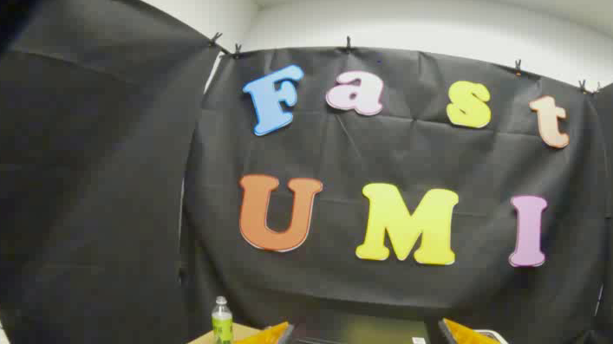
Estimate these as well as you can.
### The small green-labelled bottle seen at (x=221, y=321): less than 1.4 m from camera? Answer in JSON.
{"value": true}

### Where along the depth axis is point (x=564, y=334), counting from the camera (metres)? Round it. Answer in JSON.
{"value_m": 0.56}

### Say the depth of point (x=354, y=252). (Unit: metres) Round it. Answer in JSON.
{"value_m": 0.91}

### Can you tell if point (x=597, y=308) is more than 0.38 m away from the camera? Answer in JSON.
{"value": true}

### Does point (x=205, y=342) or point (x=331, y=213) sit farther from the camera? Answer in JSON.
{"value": "point (x=331, y=213)"}

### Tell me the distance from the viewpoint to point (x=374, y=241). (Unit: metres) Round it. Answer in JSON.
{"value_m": 0.91}

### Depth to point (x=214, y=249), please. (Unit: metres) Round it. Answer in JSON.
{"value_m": 1.01}

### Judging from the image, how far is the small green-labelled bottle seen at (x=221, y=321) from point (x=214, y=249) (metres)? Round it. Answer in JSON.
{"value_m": 0.39}

